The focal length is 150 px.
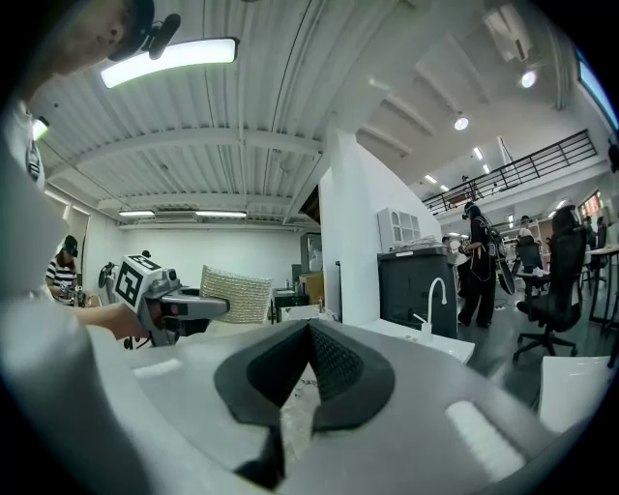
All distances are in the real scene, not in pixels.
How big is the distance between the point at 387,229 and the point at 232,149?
8.532ft

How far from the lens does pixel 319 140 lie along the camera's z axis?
161.3 cm

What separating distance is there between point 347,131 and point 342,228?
3.417ft

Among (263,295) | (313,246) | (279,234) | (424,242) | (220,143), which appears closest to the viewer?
(263,295)

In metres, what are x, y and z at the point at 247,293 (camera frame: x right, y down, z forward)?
(-0.104, 0.074, 0.224)

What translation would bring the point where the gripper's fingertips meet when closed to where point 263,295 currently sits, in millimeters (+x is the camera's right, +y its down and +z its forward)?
(-73, 29, 134)

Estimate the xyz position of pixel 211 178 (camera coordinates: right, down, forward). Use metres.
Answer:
(-1.724, -1.226, 2.127)

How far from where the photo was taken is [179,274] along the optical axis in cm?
330.7

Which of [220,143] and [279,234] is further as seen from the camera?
[279,234]

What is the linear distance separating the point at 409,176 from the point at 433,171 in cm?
96.6

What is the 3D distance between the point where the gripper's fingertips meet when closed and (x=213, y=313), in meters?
0.172

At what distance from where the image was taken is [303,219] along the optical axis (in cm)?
403.6

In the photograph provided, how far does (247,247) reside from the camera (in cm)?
395.9

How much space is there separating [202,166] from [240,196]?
3.584 feet

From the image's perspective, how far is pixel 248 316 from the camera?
0.224m

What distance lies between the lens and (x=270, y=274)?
4026 millimetres

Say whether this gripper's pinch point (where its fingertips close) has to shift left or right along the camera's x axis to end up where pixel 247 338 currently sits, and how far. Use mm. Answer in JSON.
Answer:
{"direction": "left", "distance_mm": 29}

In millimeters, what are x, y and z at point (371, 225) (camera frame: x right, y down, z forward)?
(515, -188, 1153)

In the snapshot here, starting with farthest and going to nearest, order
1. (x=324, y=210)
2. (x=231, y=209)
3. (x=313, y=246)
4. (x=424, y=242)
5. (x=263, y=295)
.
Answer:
(x=231, y=209) → (x=313, y=246) → (x=324, y=210) → (x=424, y=242) → (x=263, y=295)

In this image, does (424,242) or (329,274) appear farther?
(329,274)

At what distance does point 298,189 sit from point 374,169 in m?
1.560

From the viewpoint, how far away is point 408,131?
143.14 inches

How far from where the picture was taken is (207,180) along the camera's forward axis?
2.159 meters

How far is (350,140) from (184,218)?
409.3 centimetres

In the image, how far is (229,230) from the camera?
387.7cm

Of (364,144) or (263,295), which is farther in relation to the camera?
(364,144)

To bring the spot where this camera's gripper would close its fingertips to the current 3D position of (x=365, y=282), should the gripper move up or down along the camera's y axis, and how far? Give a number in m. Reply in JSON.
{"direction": "down", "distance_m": 0.210}
